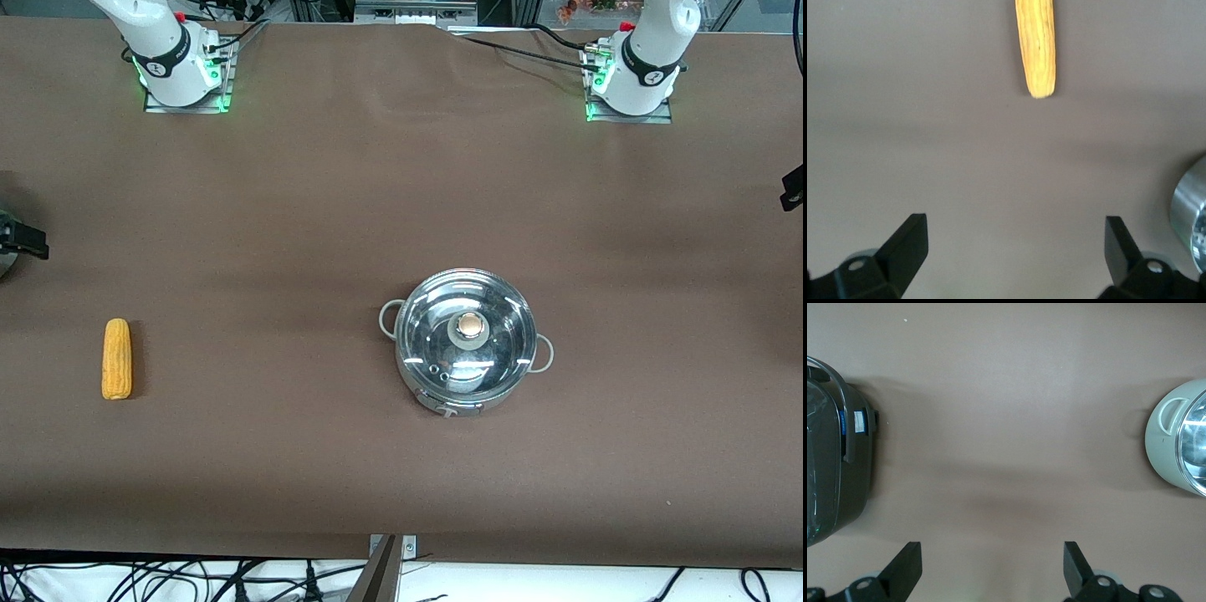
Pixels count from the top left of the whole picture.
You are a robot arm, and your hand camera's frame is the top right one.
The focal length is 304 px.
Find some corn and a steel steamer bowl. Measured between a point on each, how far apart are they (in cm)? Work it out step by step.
Corn: at (1037, 39), depth: about 40.5 cm
Steel steamer bowl: at (1193, 206), depth: about 45.6 cm
Difference in the image plane: about 33.8 cm
Depth difference = 45.6 - 40.5 = 5.1 cm
Total distance = sqrt(difference in the image plane^2 + depth difference^2) = sqrt(33.8^2 + 5.1^2) = 34.2 cm
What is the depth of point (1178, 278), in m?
0.103
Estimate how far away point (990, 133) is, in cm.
48.8
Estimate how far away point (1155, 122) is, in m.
0.486
